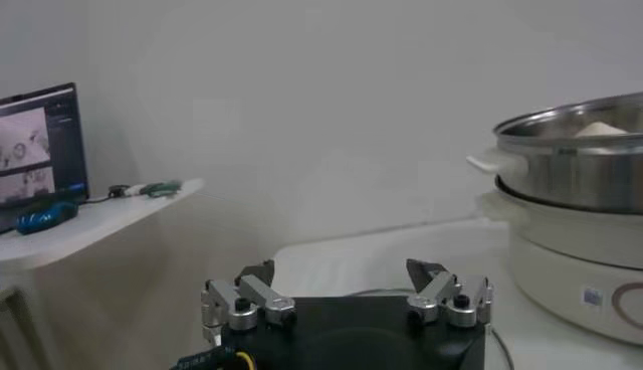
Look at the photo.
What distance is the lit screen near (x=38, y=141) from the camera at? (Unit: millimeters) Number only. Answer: 697
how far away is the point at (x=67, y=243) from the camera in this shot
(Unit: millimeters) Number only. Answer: 374
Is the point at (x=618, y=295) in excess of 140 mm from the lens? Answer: yes
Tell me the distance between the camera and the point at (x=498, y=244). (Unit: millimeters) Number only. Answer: 582
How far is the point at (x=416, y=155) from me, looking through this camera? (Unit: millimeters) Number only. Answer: 703
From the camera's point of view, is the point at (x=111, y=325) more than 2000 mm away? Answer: no
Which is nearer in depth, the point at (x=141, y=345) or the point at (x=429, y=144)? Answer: point at (x=429, y=144)
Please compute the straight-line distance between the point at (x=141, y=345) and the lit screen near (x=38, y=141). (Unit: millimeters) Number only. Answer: 608
